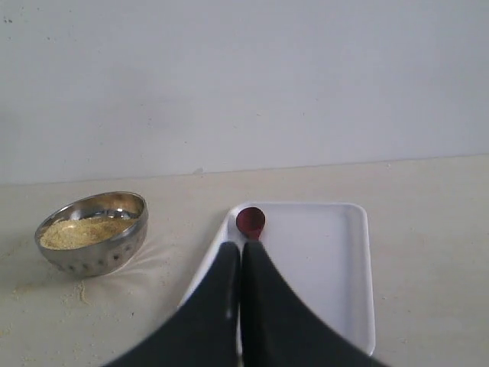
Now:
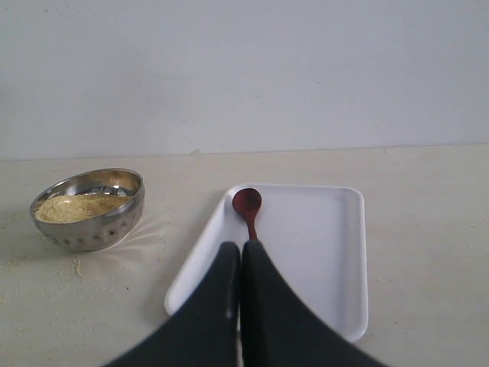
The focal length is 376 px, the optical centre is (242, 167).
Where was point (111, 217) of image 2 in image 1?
[116, 241]
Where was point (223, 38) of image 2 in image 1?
[222, 60]
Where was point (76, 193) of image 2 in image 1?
[80, 218]
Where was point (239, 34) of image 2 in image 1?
[237, 55]
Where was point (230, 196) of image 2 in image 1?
[233, 215]
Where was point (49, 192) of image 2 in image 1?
[53, 217]
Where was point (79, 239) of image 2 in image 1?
[83, 265]
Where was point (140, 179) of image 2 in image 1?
[143, 201]
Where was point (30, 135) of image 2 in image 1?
[34, 161]
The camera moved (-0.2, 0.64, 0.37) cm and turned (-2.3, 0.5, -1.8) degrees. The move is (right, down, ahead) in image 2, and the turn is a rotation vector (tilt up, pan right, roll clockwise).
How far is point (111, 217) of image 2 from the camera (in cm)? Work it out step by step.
In image 1: (116, 241)
Lens distortion: small
With the camera's turn undone = (116, 241) rotated by (2.3, -0.5, 1.8) degrees = (111, 222)
Parallax in y = 222 - 217 = 5 px, too small to triangulate
Estimated depth ≈ 44.6 cm
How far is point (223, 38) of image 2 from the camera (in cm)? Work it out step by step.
In image 1: (222, 60)
Lens distortion: small
With the camera's turn undone = (222, 60) rotated by (2.3, -0.5, 1.8) degrees = (222, 43)
Parallax in y = 43 - 38 = 5 px, too small to triangulate
Estimated depth ≈ 61.6 cm
